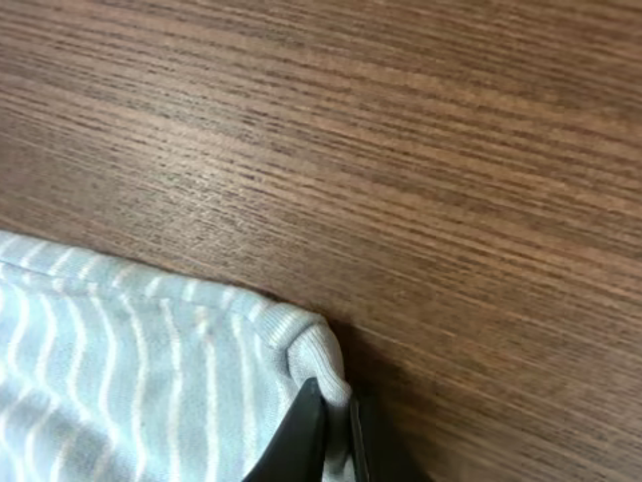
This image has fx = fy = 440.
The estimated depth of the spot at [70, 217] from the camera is 0.127 m.
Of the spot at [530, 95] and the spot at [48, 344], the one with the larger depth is the spot at [48, 344].
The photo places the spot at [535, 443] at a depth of 0.091 m.
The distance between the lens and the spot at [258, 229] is 0.110 m.
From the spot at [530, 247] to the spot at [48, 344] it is 0.130 m.
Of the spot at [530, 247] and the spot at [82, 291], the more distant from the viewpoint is the spot at [82, 291].
